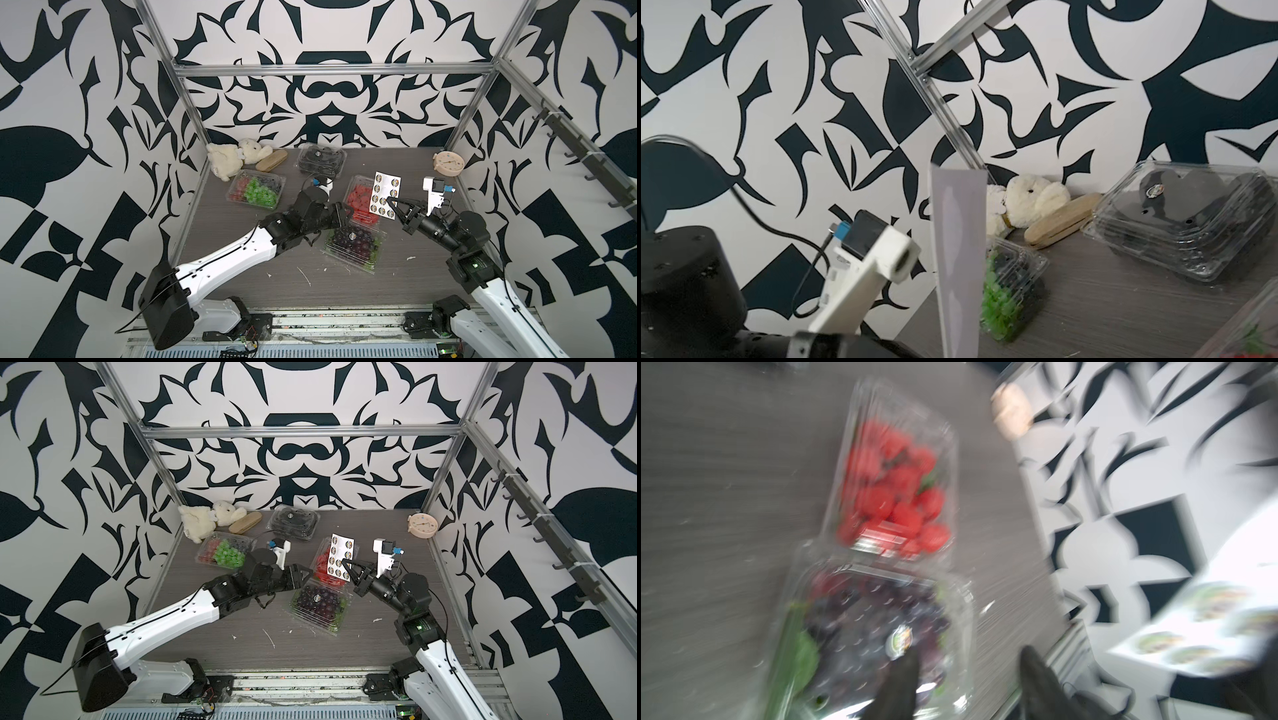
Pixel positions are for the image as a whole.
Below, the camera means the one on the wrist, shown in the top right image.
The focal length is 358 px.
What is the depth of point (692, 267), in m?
0.200
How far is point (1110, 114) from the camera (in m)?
0.644
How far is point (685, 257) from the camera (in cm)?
20.4
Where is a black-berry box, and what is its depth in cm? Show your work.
Location: (1186, 215)
Endpoints: (1116, 184), (1262, 238)
Size in the image = √((1262 − 1116)² + (238 − 184)²) = 156 px
Real size ≈ 19.5 cm
Depth = focal length × real size ÷ size in the image = 358 × 19.5 ÷ 156 = 44.8 cm
